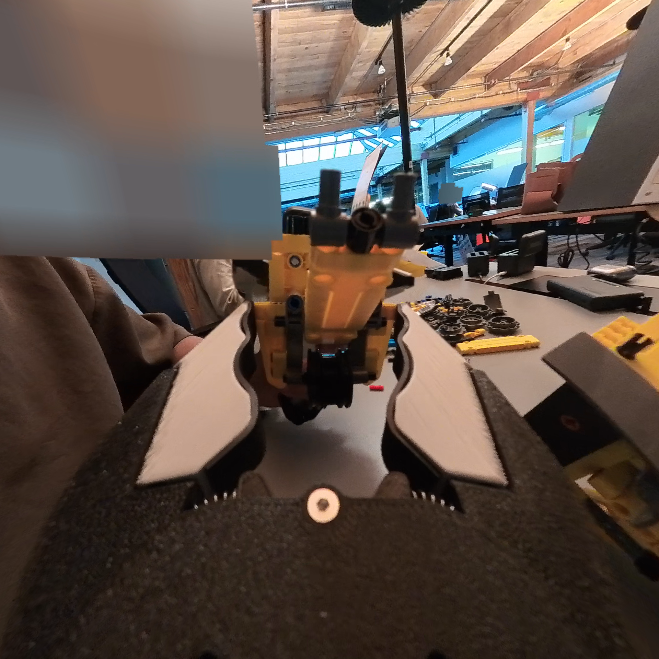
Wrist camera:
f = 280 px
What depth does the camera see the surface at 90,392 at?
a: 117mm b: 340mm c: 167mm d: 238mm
d
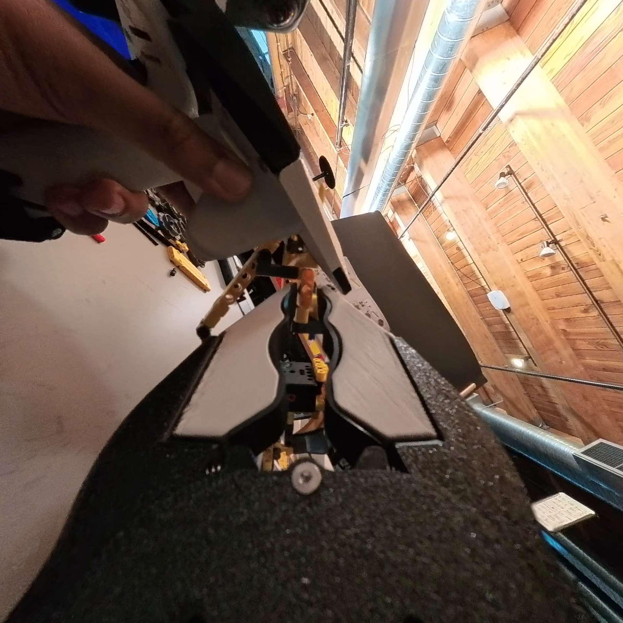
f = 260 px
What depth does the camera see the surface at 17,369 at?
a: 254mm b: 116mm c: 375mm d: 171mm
b
